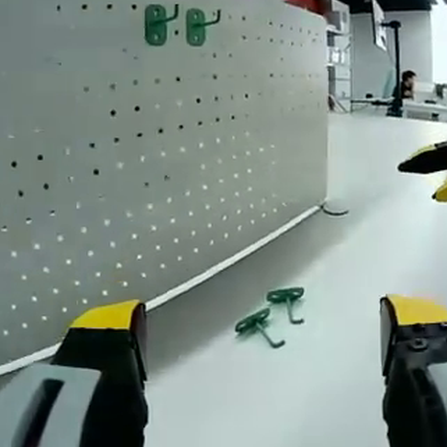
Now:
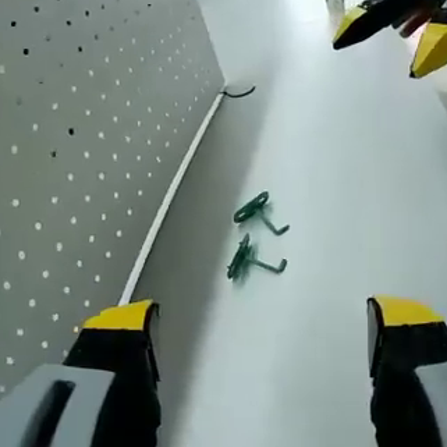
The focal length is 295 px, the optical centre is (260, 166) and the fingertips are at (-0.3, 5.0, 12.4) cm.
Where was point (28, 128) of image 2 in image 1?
[137, 157]
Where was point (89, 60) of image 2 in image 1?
[220, 131]
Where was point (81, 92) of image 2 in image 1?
[203, 150]
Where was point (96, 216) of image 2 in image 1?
[152, 244]
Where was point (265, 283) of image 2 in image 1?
[260, 350]
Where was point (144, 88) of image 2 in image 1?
[253, 171]
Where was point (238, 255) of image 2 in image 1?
[251, 318]
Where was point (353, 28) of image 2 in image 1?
[418, 158]
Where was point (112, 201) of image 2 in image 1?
[170, 242]
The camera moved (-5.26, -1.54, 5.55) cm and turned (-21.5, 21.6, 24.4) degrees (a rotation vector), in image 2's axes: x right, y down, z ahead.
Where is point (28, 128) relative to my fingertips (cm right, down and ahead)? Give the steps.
Same point in image 1: (137, 157)
Lens distortion: too large to triangulate
Depth by eye ≈ 16.1 cm
Right of the camera ≈ -16.5 cm
Down from the camera ≈ -2.7 cm
From the fingertips = (right, down, depth) − fingertips = (-16.5, -2.7, 16.1) − (-0.3, 5.0, 12.4) = (-16.2, -7.7, 3.7) cm
Between the fingers? no
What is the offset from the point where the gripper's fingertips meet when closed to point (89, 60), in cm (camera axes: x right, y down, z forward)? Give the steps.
Same point in image 1: (220, 131)
Lens distortion: too large to triangulate
Depth by eye ≈ 21.7 cm
Right of the camera ≈ -15.1 cm
Down from the camera ≈ -9.3 cm
From the fingertips = (right, down, depth) − fingertips = (-15.1, -9.3, 21.7) − (-0.3, 5.0, 12.4) = (-14.8, -14.3, 9.3) cm
Between the fingers? no
